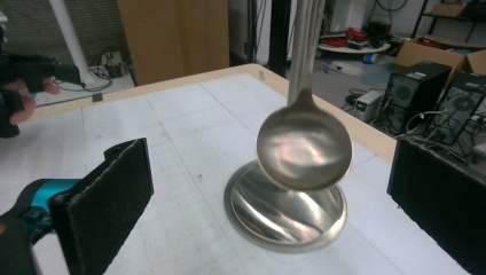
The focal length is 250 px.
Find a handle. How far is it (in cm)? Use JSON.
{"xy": [303, 55], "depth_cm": 20.1}
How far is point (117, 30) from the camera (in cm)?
225.3
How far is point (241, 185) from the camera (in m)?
0.314
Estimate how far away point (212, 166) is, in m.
0.353
